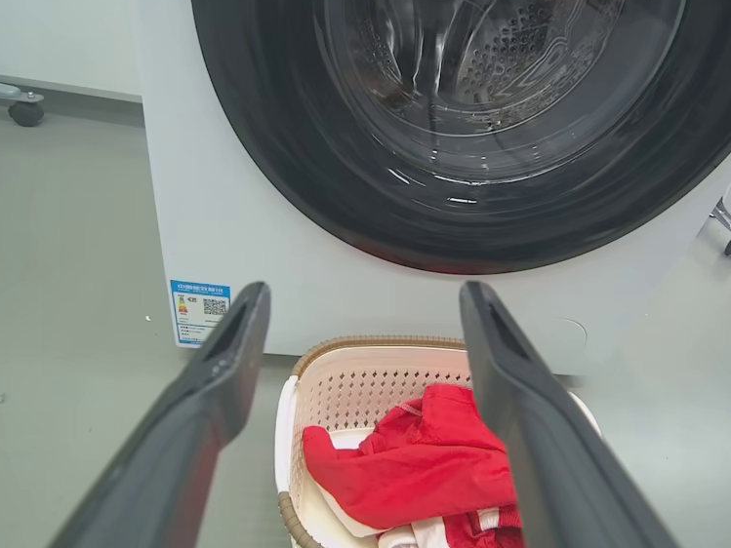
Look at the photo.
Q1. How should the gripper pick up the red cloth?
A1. Pinch a raised fold of the fabric and lift it slowly, so it doesn't drag other items along.

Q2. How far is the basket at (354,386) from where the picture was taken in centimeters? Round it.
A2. About 55 cm from the camera.

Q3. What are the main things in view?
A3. Washing machine, laundry basket, clothes, gripper fingers

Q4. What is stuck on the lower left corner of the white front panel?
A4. A blue and white label with a QR code

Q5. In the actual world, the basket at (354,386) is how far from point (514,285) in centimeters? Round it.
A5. Close to 23 cm.

